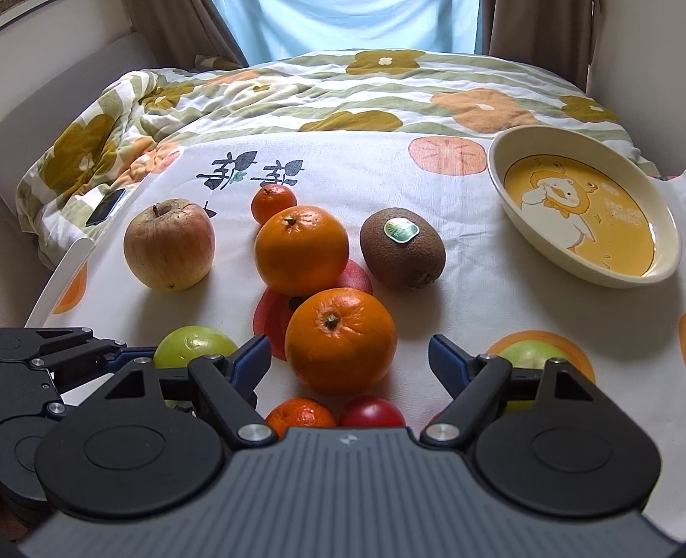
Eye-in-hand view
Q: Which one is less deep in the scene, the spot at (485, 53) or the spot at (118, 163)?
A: the spot at (118, 163)
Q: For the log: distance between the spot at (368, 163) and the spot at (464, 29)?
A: 142.6 centimeters
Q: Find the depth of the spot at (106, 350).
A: 13.7 centimeters
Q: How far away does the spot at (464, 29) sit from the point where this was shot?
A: 114.1 centimeters
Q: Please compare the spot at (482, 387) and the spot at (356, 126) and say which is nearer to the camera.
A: the spot at (482, 387)
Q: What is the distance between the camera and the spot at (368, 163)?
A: 30.1 centimeters
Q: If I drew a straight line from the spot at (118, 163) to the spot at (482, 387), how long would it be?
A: 105.4 centimeters
